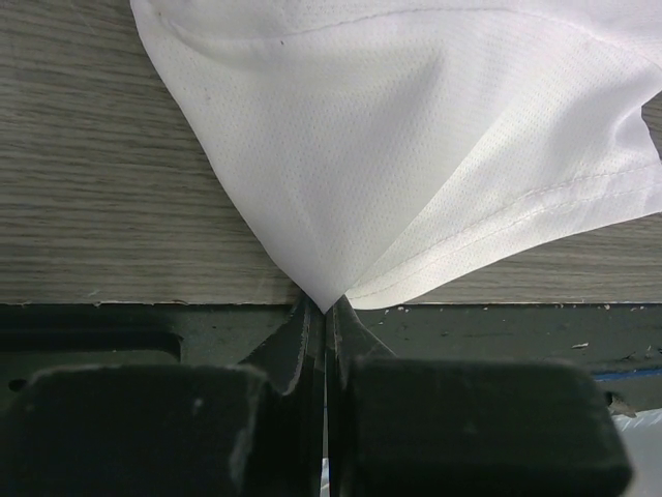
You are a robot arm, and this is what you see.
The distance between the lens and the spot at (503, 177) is 15.7 centimetres.
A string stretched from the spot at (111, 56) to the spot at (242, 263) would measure 7.3 centimetres.
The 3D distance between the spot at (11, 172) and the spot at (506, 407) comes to 13.0 centimetres.
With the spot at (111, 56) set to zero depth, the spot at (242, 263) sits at 4.3 centimetres.
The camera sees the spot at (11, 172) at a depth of 10.8 centimetres.
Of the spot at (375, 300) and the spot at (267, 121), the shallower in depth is the spot at (267, 121).
